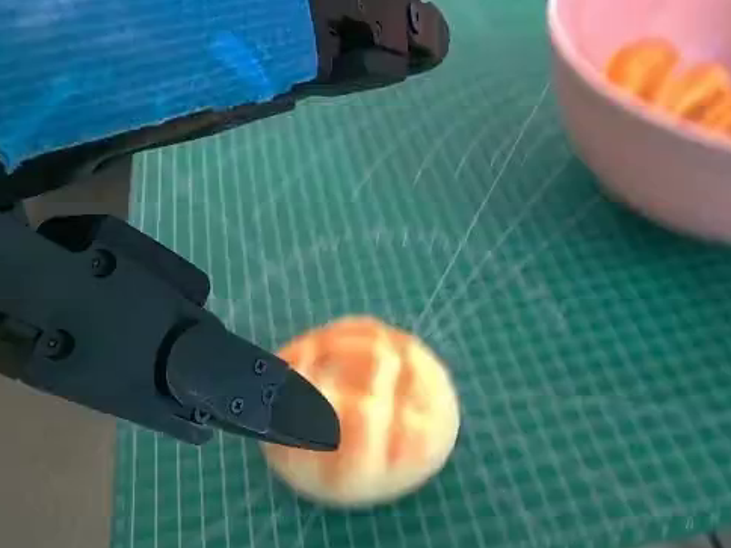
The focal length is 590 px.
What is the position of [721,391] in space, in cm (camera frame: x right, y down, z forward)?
(15.2, 5.0, 26.3)

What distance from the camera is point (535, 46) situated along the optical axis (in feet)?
1.38

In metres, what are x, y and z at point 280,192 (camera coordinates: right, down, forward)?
(-0.051, -0.049, 0.350)

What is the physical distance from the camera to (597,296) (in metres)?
0.29

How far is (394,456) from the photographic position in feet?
0.69

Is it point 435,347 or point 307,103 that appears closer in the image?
point 435,347

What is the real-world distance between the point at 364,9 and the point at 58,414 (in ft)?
3.78

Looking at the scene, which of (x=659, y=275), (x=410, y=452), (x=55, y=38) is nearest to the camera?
(x=55, y=38)

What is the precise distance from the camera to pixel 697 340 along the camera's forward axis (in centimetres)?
27.8

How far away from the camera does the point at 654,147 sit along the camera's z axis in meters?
0.23

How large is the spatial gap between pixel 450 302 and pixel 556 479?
93 millimetres

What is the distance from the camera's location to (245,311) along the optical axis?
0.987ft

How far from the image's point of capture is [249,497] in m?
0.24

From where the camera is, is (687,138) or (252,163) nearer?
(687,138)

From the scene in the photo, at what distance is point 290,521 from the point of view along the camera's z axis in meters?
0.24

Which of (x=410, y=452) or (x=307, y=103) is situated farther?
(x=307, y=103)

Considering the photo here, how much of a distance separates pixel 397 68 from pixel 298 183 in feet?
0.81

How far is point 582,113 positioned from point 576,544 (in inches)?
6.71

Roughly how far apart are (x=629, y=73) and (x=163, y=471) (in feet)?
0.90

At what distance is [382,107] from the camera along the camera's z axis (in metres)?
0.39

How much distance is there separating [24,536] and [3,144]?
1106 millimetres

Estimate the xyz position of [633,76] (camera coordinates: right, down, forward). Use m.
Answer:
(0.123, -0.091, 0.274)

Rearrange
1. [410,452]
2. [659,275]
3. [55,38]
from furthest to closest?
[659,275]
[410,452]
[55,38]
